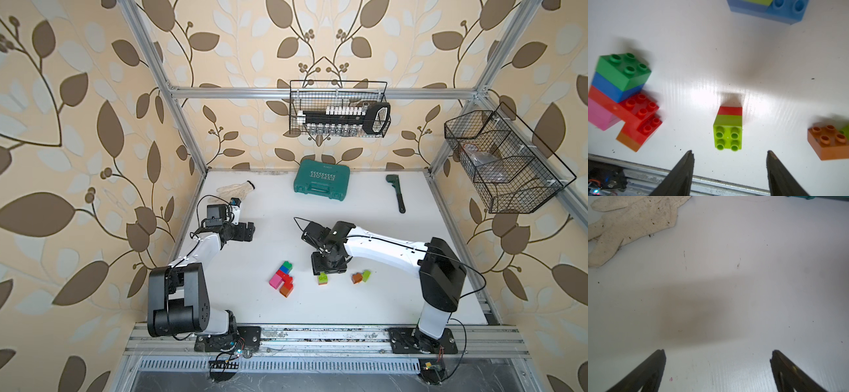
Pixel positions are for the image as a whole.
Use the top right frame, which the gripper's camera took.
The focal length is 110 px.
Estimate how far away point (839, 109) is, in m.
0.141
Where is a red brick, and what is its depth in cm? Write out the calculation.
Pixel: (729, 110)
Edge pixels: (718, 110), (742, 111)
Apparent size = √((742 − 718)² + (111 − 110)²) = 24 px
Real size ≈ 3.1 cm
Depth = focal length × real size / apparent size = 110 × 3.1 / 24 = 14.2 cm
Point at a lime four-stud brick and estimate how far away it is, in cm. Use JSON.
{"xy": [728, 133], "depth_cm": 12.2}
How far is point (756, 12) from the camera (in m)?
0.099
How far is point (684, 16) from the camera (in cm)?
11.6
